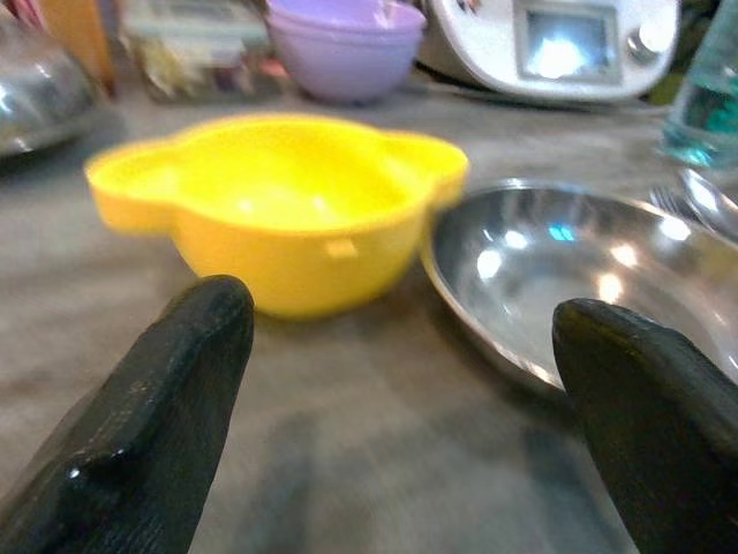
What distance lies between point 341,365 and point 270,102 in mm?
314

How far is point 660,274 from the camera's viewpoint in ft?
0.742

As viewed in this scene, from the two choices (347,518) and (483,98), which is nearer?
(347,518)

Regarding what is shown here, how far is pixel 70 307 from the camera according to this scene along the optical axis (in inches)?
7.35

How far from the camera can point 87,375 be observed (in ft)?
0.529

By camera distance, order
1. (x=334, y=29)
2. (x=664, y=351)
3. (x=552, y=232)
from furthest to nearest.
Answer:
(x=334, y=29) → (x=552, y=232) → (x=664, y=351)

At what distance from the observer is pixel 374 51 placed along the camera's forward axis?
0.384 metres

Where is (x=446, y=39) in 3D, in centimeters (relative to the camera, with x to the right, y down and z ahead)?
(7.0, -23.6, 46.1)

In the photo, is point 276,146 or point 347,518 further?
point 276,146

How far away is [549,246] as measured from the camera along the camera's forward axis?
23.8cm

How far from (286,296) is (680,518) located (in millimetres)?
124

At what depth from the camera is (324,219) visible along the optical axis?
22.5 centimetres

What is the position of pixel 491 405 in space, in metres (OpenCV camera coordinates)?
(0.041, 0.046, 0.168)

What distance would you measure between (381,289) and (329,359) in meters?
0.033

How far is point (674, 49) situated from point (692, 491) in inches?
23.19

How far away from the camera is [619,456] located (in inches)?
3.06

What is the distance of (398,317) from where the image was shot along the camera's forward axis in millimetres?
199

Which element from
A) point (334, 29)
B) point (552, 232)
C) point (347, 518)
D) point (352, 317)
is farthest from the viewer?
point (334, 29)

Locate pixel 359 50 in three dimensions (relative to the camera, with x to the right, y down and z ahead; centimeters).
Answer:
(-1.4, -18.6, 37.9)

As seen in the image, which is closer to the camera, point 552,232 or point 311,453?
point 311,453

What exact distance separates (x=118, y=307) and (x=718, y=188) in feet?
1.374

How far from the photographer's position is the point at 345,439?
0.152 meters

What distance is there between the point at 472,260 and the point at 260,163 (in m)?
0.110
